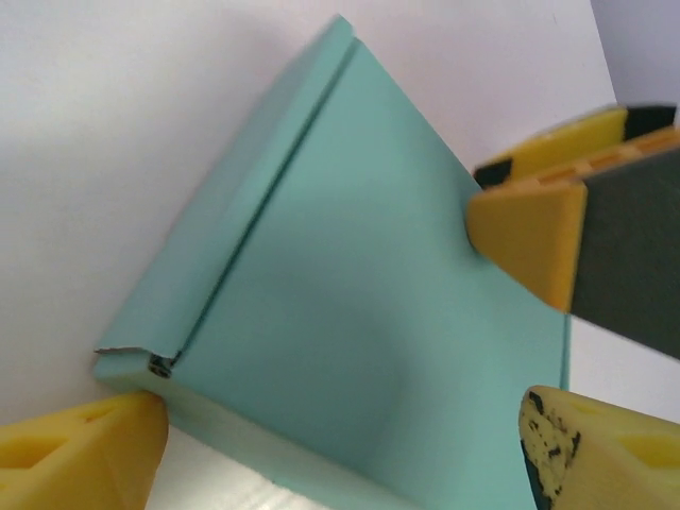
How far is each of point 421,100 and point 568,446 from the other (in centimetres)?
17.9

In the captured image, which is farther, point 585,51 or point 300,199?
point 585,51

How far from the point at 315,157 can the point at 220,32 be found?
0.070m

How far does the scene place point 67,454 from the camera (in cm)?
6.5

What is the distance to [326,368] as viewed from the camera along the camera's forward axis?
0.309 feet

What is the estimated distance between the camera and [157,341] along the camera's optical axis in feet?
0.243

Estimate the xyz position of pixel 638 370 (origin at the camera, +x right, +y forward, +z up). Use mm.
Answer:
(271, 371, -103)

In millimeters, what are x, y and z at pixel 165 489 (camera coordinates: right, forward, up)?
(-42, 102, -58)

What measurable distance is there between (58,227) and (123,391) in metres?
0.041

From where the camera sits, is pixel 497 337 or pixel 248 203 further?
pixel 497 337

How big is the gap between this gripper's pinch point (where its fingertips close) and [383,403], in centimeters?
1.4

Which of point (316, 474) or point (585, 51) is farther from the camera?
point (585, 51)

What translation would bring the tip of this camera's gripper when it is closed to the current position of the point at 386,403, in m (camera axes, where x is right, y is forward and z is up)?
(0.011, 0.011, -0.003)

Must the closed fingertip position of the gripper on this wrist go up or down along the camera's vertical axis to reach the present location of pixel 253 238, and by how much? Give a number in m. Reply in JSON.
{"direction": "up", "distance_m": 0.038}

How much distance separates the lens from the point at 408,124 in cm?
13.0

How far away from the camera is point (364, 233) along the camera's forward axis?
110 millimetres

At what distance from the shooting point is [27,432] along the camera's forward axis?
0.073 metres

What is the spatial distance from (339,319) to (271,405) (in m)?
0.026

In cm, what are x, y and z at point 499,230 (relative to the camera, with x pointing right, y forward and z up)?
(5.3, 13.4, 0.8)

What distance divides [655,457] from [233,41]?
0.156m

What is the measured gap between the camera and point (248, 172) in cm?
9.2

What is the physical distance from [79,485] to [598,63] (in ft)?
2.000

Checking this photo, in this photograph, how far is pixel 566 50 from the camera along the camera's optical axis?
41.0 cm

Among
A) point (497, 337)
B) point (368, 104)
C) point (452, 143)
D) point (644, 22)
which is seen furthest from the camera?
point (644, 22)

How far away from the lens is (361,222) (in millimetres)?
110

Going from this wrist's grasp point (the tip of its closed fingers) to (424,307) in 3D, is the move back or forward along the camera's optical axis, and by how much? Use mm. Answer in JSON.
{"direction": "forward", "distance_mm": 27}

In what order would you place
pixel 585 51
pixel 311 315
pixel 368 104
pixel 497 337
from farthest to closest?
pixel 585 51, pixel 497 337, pixel 368 104, pixel 311 315
